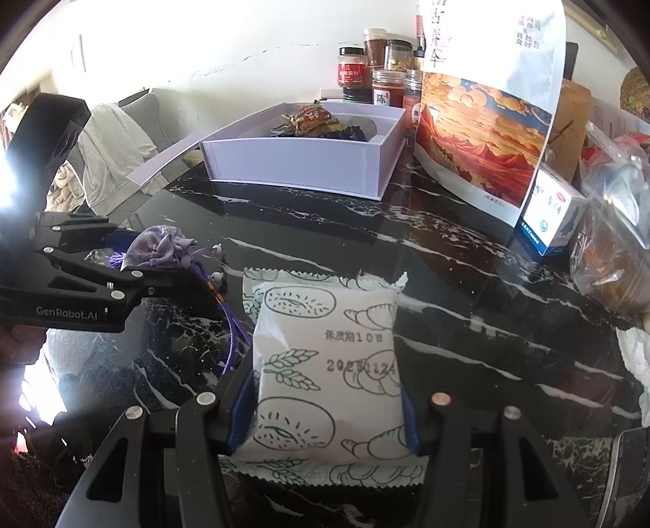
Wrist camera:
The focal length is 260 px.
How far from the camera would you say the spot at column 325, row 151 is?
around 232 millimetres
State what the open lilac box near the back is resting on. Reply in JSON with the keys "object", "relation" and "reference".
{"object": "open lilac box", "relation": "on", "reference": "black marble-patterned table"}
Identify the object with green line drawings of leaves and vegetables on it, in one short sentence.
It is a sealed white packet with crimped edges.
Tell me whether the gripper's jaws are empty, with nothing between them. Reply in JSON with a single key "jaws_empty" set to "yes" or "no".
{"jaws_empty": "no"}
